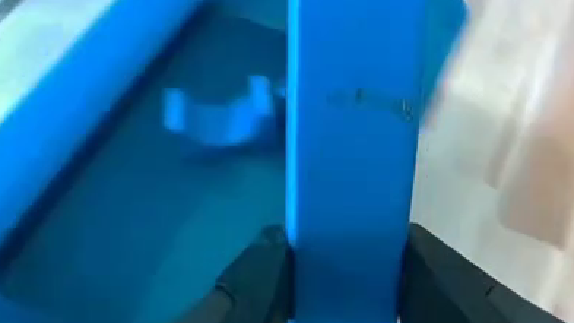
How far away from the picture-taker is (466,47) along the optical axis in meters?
0.330

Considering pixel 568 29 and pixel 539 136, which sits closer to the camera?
pixel 539 136

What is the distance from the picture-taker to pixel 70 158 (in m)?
0.279

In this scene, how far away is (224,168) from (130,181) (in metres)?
0.056

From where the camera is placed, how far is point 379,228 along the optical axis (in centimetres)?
9.0

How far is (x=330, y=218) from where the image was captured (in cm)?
9.0

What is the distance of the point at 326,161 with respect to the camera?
87mm

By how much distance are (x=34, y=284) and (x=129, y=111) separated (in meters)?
0.116

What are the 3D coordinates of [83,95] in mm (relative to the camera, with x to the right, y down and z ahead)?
(-116, -38, 274)

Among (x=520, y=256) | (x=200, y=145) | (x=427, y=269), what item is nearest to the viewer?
(x=427, y=269)

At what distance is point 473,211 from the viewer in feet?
0.862

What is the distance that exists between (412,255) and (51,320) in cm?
22.4

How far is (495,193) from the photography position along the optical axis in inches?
10.54

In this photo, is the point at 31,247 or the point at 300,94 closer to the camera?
the point at 300,94

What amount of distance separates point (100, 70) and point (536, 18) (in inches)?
11.87

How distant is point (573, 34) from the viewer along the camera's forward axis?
0.329 metres

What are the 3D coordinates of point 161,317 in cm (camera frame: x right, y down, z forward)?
(-6.4, 8.0, 24.4)

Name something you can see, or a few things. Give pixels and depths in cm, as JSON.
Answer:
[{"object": "blue bar block", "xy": [358, 120], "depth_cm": 8.5}, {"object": "blue bin", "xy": [48, 206], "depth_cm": 27.3}]
